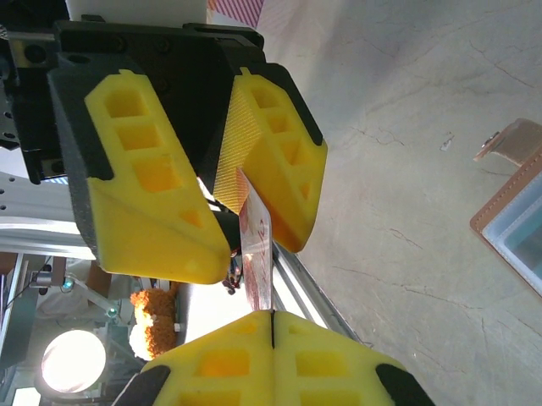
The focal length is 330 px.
Please tell me the depth of the point at (76, 33) as seen from the camera.
A. 101 millimetres
B. 31 millimetres
C. 56 millimetres
D. 182 millimetres
Answer:
A. 101 millimetres
Is it the point at (94, 227) or the point at (19, 80) that's farther from the camera?
A. the point at (94, 227)
B. the point at (19, 80)
Answer:
B. the point at (19, 80)
Is the distance from the camera to the point at (469, 285) greater than the distance to the point at (205, 37)?
A. No
B. Yes
Answer:
B. Yes
What distance separates the point at (469, 285) from the point at (205, 37)?
A. 696 millimetres
B. 367 millimetres
C. 193 millimetres
Answer:
C. 193 millimetres
If I drew a straight line from the point at (76, 33) to the point at (19, 80), how long would it be?
A. 7 millimetres
B. 14 millimetres
C. 29 millimetres
D. 60 millimetres
Answer:
C. 29 millimetres
How much distance separates the camera from the point at (412, 185)?
A. 244 millimetres
B. 117 millimetres
Answer:
A. 244 millimetres
Looking at this photo, what's the depth of the point at (171, 173)?
A. 58 millimetres
B. 38 millimetres
C. 90 millimetres
Answer:
C. 90 millimetres
